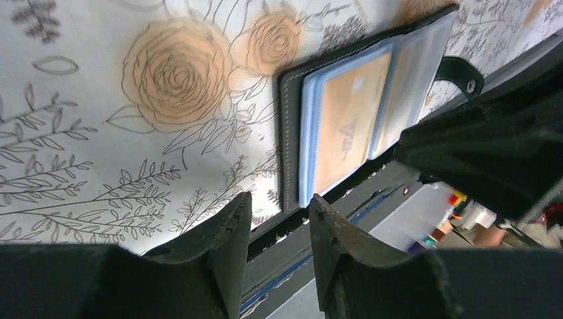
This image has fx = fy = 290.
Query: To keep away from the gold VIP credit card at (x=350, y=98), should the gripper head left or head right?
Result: Left
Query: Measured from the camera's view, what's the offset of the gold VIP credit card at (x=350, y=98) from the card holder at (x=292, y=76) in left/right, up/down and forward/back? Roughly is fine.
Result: Right: 3 cm / down: 0 cm / forward: 3 cm
